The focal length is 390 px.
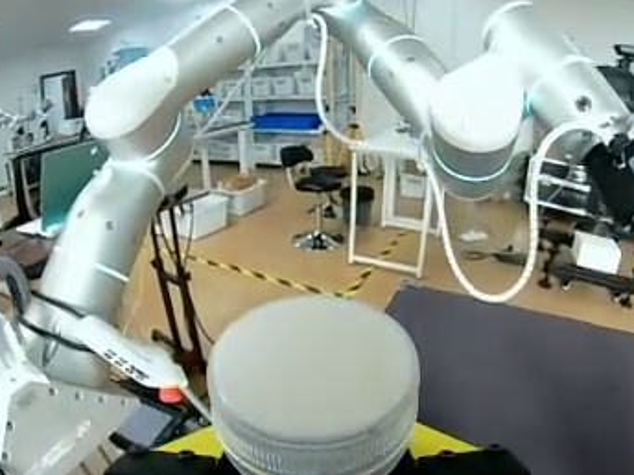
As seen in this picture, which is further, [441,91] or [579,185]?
[579,185]

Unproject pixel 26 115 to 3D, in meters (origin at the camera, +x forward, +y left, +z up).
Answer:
(4.345, 4.233, 1.933)

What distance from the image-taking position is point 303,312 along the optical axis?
0.089 metres

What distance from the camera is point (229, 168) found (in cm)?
444.2

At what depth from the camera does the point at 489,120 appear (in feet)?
1.163

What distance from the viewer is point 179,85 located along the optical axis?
464 mm

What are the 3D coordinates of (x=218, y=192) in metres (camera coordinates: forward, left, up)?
(3.159, 0.815, 0.384)

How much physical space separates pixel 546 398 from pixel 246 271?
208.4cm

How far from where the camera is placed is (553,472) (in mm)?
290

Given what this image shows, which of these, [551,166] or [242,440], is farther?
[551,166]

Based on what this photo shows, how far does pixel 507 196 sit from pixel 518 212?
47.0 cm

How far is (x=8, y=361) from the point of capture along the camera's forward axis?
30.5cm

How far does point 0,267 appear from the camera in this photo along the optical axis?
39.0 centimetres

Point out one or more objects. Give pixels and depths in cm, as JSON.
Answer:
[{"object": "pale cap", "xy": [316, 396], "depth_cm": 7.1}]

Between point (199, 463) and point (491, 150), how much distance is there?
0.376 m

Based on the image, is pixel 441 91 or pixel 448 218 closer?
pixel 441 91

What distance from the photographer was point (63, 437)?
343 mm

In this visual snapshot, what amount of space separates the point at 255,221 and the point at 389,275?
4.157 ft
